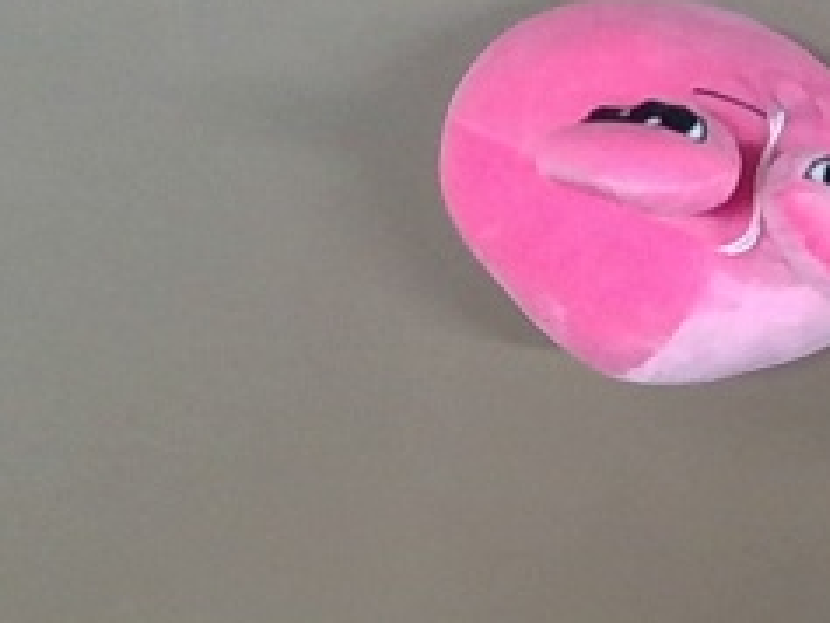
Please check if the pink toy seen at (684, 197)'s width goes beyond 10 cm. Write 1 for yes and 0 for no. Answer: 1
Camera distance of the pink toy seen at (684, 197) (centimeters)? Answer: About 42.3 cm.
